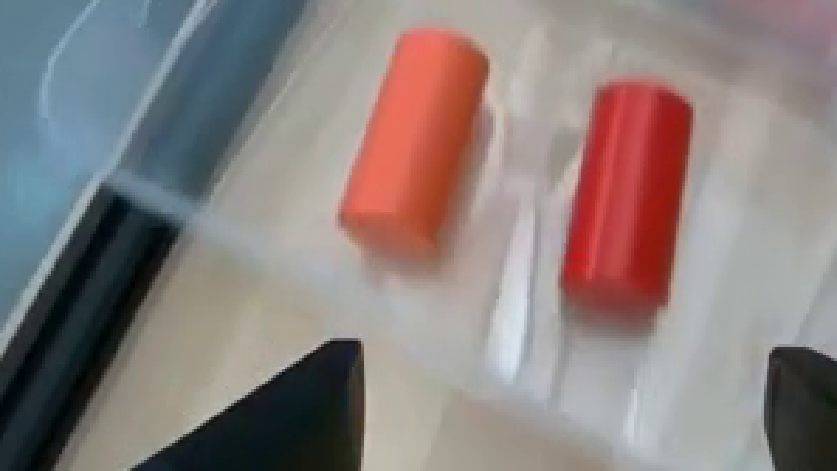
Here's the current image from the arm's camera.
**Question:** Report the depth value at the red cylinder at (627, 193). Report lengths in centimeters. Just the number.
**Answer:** 24.5

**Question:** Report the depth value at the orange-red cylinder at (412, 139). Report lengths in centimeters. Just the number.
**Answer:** 25.3

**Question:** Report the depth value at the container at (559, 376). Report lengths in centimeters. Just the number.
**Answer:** 25.7

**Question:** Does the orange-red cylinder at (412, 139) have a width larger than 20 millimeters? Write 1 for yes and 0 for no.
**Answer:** 1

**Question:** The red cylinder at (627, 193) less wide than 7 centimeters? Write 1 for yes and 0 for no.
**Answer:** 1

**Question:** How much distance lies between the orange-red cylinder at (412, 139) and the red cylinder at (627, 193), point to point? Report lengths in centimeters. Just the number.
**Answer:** 6.0

